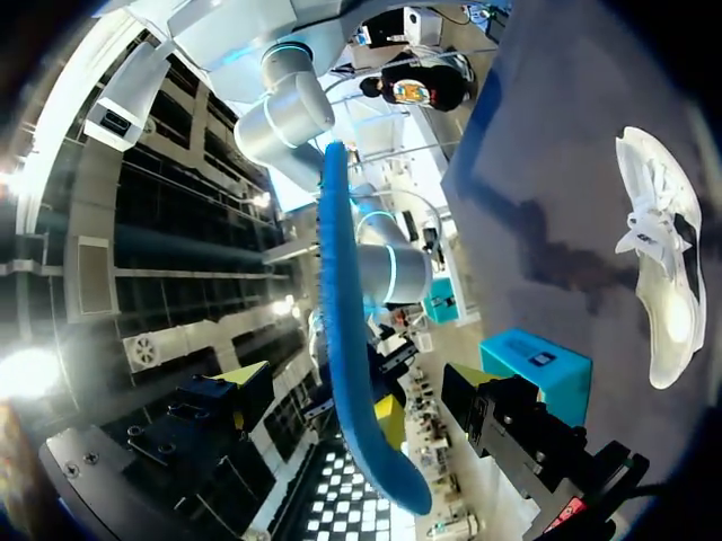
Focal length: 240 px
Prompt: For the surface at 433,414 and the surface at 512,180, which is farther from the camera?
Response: the surface at 433,414

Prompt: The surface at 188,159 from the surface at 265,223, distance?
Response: 3.29 m

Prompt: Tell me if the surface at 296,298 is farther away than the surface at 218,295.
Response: yes

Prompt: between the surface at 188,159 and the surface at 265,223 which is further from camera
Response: the surface at 265,223

